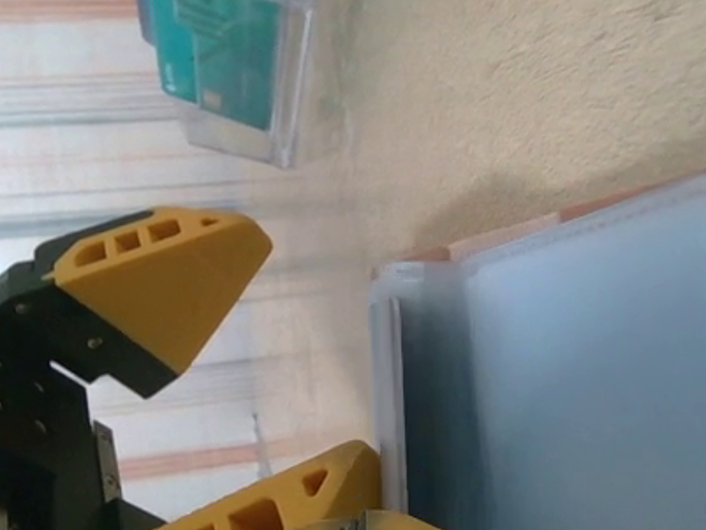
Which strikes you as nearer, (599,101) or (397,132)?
(599,101)

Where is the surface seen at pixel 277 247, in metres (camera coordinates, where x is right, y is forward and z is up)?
(-0.045, 0.411, 0.010)

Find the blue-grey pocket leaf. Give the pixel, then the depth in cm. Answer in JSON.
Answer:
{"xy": [643, 409], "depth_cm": 7.5}

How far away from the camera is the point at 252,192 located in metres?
0.54

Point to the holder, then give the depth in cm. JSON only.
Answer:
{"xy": [220, 39], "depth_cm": 28.4}

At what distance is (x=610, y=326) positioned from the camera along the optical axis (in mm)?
80

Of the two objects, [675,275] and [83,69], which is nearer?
[675,275]

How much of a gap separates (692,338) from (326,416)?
0.24 meters

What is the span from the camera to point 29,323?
21.1 centimetres

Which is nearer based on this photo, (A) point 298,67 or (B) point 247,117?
(A) point 298,67

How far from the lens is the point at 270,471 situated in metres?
0.68

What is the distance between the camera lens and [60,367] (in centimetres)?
22.4

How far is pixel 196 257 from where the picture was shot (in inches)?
8.62

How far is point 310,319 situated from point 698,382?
0.832 feet

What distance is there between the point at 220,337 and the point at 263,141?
521 mm

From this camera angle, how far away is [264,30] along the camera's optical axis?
27.6cm

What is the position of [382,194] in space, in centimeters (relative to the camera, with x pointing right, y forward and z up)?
(0.8, 17.8, 1.8)

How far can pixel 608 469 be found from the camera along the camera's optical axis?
0.268 ft

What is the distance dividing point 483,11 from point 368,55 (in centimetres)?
7.3
